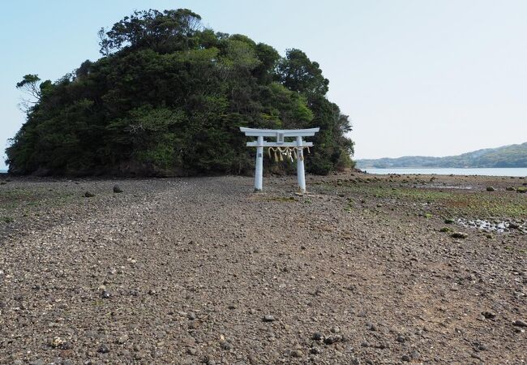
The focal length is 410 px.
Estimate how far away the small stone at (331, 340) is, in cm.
503.1
